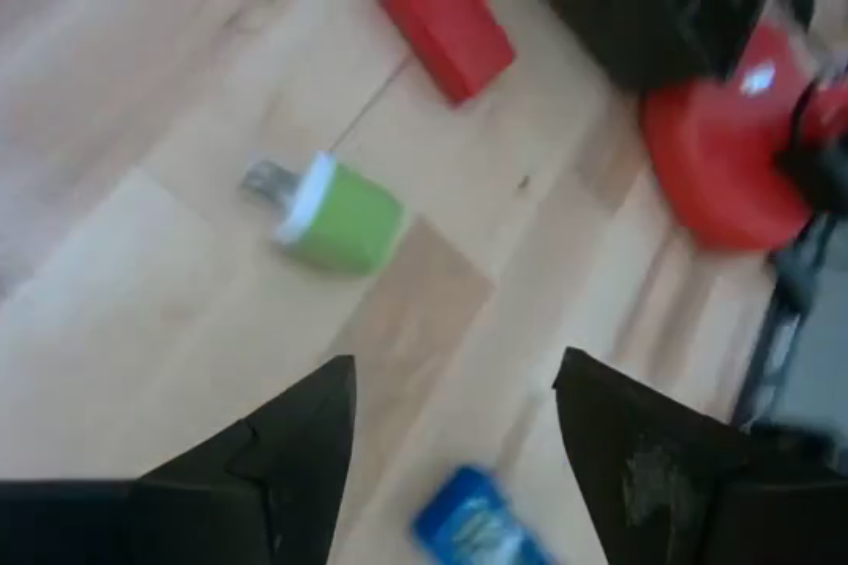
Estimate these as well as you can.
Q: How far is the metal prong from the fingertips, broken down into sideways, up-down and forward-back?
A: 0.062 m left, 0.029 m up, 0.087 m forward.
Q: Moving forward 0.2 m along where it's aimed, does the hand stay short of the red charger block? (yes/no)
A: No.
